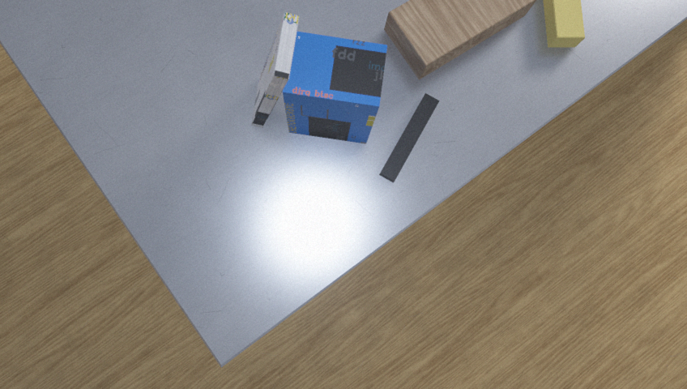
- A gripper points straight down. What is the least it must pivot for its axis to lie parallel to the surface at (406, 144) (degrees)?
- approximately 90 deg
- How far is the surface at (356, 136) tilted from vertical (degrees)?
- approximately 0 deg
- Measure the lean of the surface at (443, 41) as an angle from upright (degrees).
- approximately 90 deg
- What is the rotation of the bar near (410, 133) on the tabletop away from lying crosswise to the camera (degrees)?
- approximately 61 deg
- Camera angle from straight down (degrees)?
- approximately 11 deg
